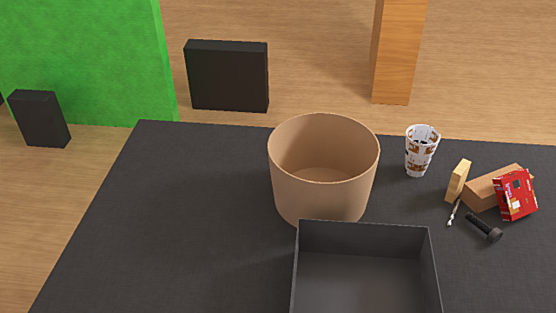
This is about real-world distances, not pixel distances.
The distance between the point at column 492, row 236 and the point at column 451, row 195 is 12 cm.
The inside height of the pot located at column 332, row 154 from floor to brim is 14 cm.
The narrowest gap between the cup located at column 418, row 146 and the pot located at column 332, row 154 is 9 cm.
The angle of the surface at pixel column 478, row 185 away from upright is 90°.
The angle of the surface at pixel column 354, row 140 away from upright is 4°.
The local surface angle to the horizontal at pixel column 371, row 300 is 0°.
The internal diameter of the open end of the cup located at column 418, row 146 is 7 cm.
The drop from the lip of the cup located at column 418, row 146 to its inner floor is 9 cm.
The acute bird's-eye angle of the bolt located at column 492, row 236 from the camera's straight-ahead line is 33°.
